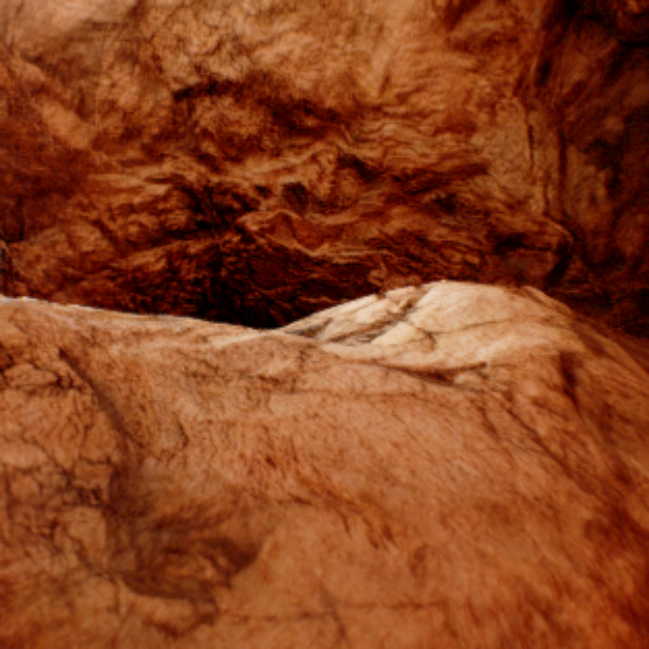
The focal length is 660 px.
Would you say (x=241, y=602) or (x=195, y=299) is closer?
(x=241, y=602)

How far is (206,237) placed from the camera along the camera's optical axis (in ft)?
65.1

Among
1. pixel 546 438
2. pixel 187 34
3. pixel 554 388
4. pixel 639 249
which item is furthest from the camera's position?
pixel 639 249

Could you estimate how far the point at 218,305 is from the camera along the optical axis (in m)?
21.7

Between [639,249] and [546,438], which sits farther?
[639,249]

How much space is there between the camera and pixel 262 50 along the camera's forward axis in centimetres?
1569

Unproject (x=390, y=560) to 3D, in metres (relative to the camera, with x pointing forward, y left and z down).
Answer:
(4.53, -0.42, 1.57)

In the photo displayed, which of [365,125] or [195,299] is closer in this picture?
[365,125]

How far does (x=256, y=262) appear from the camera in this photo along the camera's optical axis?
64.7 feet

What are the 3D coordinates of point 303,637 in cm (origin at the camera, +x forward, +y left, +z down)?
(400, 14, 186)

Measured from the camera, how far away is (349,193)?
17.5 m

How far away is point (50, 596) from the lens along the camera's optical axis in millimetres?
4135

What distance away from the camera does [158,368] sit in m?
6.05

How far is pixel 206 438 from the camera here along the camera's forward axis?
209 inches

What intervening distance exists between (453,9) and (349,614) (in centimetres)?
1503

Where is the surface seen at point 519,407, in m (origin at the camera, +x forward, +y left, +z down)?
(6.12, -1.69, 0.73)

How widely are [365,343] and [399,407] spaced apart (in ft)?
6.68

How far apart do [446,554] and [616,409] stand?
2840mm

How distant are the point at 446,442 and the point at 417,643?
1.79 m

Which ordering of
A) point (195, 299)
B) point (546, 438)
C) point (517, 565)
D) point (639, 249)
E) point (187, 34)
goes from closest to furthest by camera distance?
1. point (517, 565)
2. point (546, 438)
3. point (187, 34)
4. point (639, 249)
5. point (195, 299)

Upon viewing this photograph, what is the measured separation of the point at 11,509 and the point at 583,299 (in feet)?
53.8

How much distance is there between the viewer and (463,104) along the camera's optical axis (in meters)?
16.2

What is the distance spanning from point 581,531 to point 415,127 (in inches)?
510
